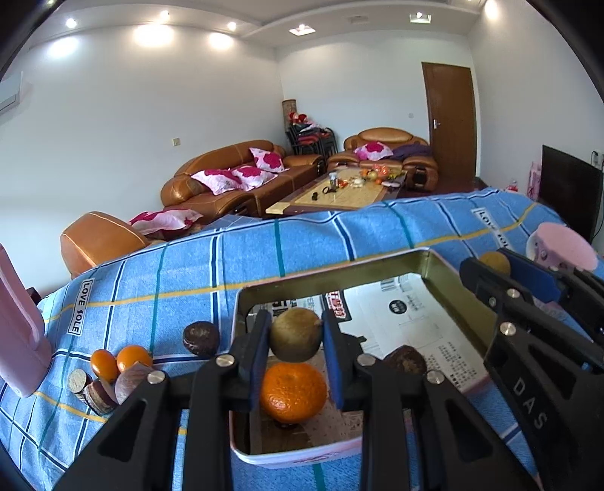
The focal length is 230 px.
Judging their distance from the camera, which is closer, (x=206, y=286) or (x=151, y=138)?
(x=206, y=286)

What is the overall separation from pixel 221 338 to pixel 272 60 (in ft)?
15.82

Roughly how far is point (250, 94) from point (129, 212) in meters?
2.57

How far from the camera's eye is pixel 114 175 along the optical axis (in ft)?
5.23

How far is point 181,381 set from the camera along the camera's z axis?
6.9 cm

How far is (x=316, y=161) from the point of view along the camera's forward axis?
3.12 metres

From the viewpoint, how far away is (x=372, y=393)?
61 millimetres

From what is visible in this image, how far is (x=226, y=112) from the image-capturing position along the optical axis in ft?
8.62

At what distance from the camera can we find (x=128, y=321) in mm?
221

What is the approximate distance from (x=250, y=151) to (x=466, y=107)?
3596 millimetres

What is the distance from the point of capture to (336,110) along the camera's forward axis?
135.06 inches

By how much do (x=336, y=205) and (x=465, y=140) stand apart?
3.37m

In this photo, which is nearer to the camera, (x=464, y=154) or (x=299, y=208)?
(x=299, y=208)

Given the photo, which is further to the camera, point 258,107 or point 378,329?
point 258,107

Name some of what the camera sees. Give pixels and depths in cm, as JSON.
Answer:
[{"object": "orange", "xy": [292, 391], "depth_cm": 12.6}, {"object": "brown-green round fruit", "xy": [295, 334], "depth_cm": 10.1}, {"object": "pink-rimmed metal tin", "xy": [449, 272], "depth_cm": 18.3}, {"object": "dark brown fruit", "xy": [405, 358], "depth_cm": 13.7}]

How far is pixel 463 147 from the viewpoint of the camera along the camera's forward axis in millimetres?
2794

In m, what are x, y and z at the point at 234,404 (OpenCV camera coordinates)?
(-0.020, 0.049, 0.064)

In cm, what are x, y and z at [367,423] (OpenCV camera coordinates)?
(2.1, 4.8, 5.3)
